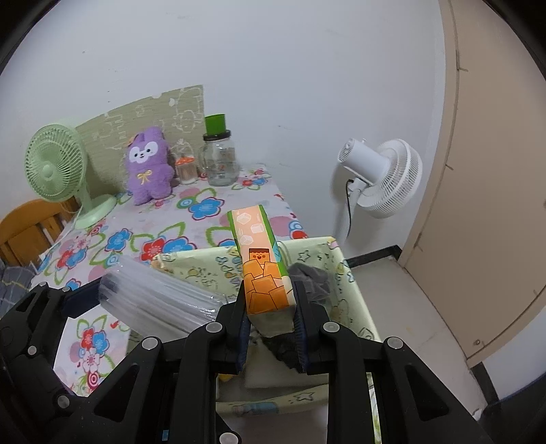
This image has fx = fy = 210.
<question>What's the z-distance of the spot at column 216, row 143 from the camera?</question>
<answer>~47.1 centimetres</answer>
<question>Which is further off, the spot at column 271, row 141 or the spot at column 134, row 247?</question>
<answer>The spot at column 271, row 141</answer>
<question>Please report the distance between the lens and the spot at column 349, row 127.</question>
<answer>~65.9 centimetres</answer>
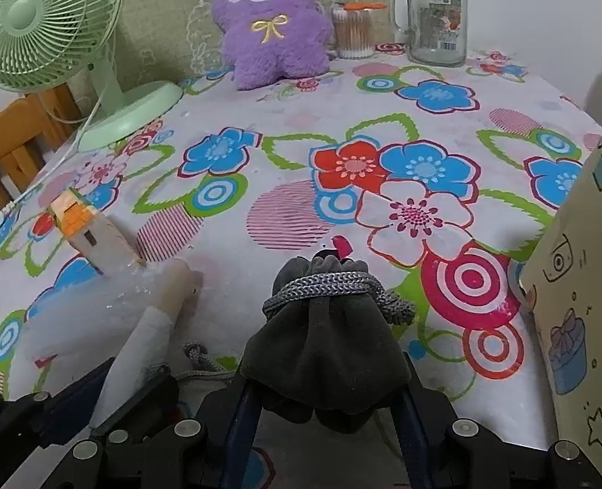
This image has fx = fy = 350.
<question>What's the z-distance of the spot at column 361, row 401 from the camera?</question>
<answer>~8.9 centimetres</answer>
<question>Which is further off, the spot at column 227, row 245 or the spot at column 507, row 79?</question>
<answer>The spot at column 507, row 79</answer>
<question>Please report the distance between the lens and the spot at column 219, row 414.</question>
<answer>~8.3 centimetres</answer>
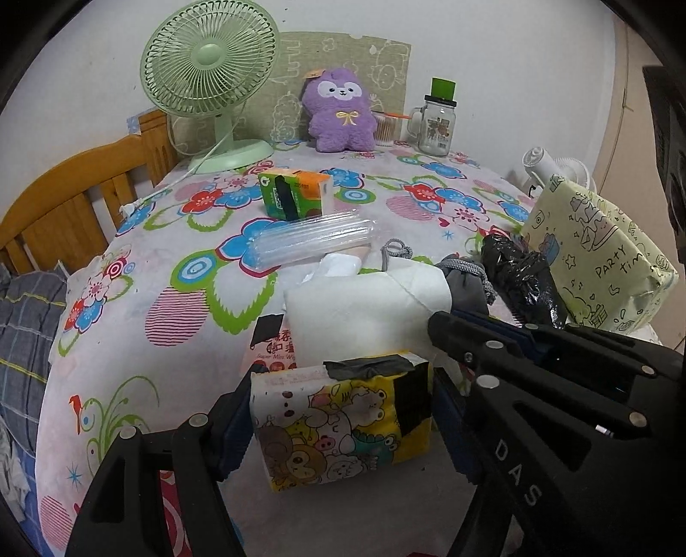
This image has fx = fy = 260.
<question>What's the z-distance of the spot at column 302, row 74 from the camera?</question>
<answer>~42.2 centimetres</answer>
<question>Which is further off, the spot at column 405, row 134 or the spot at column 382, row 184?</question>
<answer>The spot at column 405, row 134</answer>
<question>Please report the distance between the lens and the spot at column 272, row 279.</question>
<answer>~19.7 centimetres</answer>
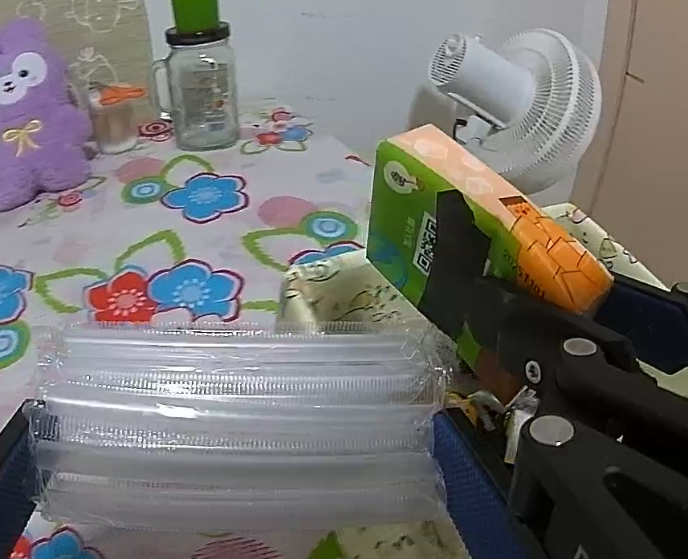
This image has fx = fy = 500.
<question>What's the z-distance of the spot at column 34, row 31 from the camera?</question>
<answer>~43.7 centimetres</answer>
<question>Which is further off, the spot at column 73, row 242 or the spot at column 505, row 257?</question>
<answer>The spot at column 73, row 242</answer>
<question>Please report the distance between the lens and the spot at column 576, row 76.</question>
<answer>~63.8 centimetres</answer>
